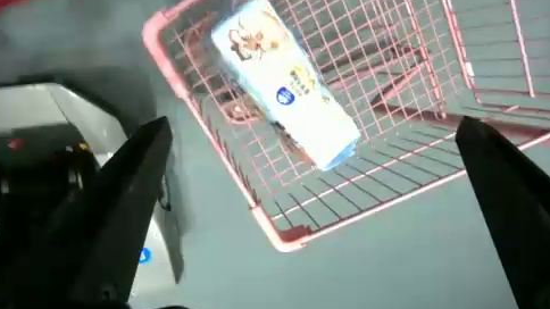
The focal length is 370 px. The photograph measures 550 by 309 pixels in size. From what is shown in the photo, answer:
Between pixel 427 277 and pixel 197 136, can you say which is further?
pixel 427 277

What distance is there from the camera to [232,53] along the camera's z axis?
397 millimetres

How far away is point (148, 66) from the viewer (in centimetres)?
99.6

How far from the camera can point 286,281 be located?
53.21 inches

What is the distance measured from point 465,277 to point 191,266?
1122mm

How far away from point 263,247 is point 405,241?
549 mm

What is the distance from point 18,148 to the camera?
34.04 inches

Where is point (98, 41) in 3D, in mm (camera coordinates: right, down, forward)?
(-455, -291, 954)

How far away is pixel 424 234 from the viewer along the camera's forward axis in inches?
55.97

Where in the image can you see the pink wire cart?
(283, 240)

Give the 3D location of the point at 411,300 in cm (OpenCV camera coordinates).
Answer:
(55.6, 59.5, 153.3)

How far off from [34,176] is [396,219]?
1.129m

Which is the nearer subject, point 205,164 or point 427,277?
point 205,164

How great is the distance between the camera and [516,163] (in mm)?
95

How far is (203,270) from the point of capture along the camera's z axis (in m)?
1.256

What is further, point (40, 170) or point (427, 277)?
point (427, 277)

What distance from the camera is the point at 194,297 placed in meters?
1.288

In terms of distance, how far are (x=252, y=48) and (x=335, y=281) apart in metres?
1.190
